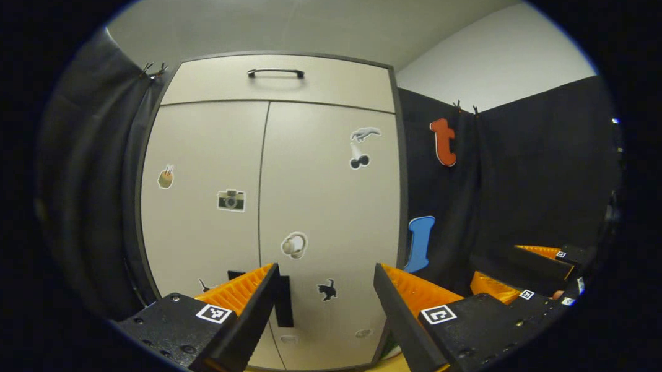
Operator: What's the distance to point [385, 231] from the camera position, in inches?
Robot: 13.2 in.
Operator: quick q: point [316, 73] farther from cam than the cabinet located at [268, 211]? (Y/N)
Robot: Y.
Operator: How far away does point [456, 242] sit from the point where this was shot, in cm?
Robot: 53.9 cm.
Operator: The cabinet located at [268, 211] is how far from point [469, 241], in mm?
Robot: 640 mm.
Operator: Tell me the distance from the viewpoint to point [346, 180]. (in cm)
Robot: 33.0 cm.
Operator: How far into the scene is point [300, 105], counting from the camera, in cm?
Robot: 33.1 cm.
